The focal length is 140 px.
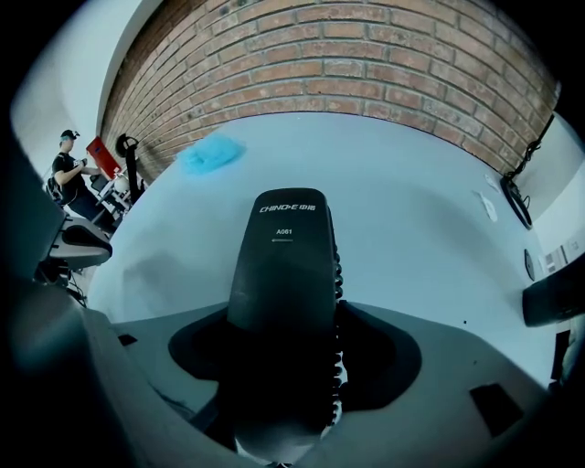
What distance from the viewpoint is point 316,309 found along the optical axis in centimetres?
7.6

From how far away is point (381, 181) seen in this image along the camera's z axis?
0.554ft

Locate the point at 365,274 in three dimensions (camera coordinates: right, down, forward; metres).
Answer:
(0.065, 0.037, 0.112)

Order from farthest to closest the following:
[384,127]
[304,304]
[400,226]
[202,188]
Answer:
[384,127], [202,188], [400,226], [304,304]

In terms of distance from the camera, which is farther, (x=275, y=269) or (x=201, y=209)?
(x=201, y=209)

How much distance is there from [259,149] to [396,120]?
0.437 meters

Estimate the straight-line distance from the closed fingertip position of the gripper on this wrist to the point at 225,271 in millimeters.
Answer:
68

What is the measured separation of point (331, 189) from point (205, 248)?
0.174 metres

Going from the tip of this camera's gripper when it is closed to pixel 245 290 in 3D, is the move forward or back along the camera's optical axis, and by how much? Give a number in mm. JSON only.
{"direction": "back", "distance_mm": 22}

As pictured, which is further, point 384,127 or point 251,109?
point 251,109

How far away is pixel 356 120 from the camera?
311 millimetres

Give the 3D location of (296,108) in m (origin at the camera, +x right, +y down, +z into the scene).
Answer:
(0.016, -0.436, 0.385)

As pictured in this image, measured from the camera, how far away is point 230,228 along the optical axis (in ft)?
0.526

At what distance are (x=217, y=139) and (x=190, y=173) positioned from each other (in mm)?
107

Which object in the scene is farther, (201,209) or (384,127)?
(384,127)

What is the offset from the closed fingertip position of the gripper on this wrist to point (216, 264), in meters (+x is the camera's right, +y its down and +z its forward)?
(-0.076, -0.018, 0.031)

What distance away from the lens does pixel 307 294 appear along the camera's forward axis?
0.263 ft

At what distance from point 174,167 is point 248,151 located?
0.855ft

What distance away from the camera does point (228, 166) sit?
24.1 cm

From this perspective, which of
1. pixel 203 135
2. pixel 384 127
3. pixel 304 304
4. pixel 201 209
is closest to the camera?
pixel 304 304

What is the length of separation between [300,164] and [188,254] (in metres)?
0.209

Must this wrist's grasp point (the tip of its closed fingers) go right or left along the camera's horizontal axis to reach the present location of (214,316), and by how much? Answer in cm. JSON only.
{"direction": "left", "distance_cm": 4.7}

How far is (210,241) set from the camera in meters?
0.154

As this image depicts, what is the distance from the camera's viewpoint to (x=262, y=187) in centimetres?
19.1

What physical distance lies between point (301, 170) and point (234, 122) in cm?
48.6

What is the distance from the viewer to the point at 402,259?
0.369 feet

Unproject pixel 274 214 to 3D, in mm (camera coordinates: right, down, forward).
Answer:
(-13, -14, 106)
